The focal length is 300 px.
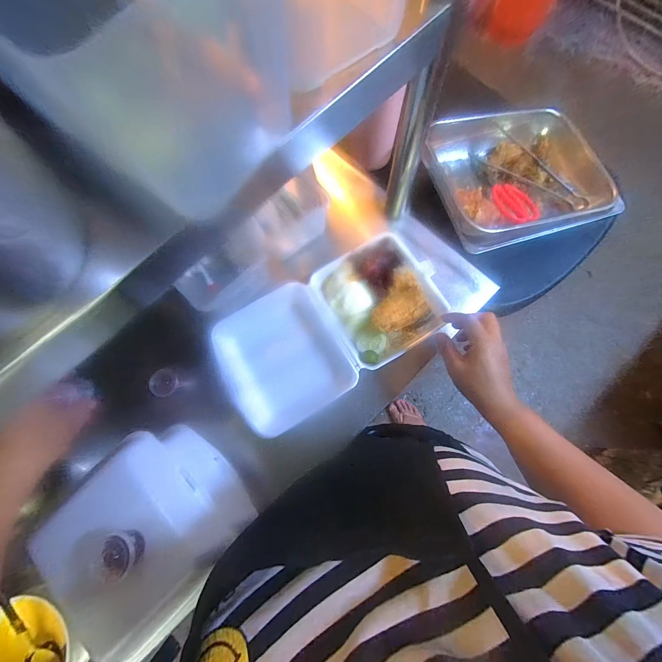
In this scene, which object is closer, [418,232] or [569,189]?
[418,232]

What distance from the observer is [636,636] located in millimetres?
144

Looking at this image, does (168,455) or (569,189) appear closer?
(168,455)

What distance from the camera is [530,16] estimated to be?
64.43 inches

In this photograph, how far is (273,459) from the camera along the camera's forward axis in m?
0.522

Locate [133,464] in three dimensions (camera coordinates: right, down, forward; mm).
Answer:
(-216, 146, 332)

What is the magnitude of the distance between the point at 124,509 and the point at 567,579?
0.378 metres

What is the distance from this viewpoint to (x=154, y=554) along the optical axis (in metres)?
0.306

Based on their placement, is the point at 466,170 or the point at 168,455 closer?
the point at 168,455

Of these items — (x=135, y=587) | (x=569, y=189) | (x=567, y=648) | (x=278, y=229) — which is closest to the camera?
(x=567, y=648)

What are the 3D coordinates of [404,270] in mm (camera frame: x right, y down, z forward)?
(116, -96, 480)

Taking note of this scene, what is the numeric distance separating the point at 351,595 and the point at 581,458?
0.275 meters

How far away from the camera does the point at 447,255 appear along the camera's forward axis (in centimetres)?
52.0

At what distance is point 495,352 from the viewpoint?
1.206 feet

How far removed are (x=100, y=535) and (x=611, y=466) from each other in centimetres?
137.4

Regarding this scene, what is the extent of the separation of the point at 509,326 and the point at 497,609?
1.232 m

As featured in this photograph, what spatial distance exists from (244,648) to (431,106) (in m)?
0.520

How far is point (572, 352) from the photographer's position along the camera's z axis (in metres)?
1.229

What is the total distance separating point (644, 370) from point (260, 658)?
1.661 meters

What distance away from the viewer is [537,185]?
0.603 meters

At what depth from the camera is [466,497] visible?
0.225 metres

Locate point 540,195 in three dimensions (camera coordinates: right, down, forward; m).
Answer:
(0.422, -0.272, 0.611)

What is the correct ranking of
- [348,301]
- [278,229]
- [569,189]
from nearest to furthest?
[348,301]
[278,229]
[569,189]
